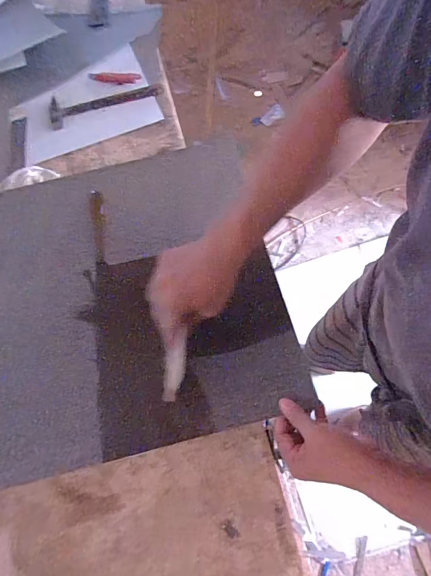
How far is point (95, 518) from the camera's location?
51.8 cm

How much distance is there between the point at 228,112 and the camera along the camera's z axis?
23.85 inches

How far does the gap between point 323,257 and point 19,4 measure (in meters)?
1.29

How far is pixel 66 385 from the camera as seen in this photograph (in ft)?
1.79

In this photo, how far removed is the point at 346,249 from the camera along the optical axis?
1.45 metres

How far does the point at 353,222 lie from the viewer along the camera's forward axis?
1.52 m

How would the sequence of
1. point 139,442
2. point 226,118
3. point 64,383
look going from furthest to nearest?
point 226,118 > point 64,383 > point 139,442

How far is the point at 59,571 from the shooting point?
496mm

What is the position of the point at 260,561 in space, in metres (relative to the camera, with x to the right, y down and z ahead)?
(0.060, 0.354, 0.481)

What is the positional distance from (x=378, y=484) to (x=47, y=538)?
0.44 meters

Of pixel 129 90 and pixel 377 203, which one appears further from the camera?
pixel 377 203

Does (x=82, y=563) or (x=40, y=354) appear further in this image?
(x=40, y=354)

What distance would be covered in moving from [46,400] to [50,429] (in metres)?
0.04

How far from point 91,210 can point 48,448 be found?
1.257 feet

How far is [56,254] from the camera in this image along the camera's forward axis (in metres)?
0.63

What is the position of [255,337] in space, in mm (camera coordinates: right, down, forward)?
(62, 72, 539)

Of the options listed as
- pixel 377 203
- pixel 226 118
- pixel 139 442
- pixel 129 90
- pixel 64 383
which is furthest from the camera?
pixel 377 203

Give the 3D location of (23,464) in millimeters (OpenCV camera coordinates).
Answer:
(-257, 234, 502)

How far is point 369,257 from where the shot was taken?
1444mm

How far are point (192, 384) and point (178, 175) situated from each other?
0.38 meters

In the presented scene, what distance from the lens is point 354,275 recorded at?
1.46 m

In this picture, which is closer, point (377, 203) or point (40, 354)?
point (40, 354)

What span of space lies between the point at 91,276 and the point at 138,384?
208mm
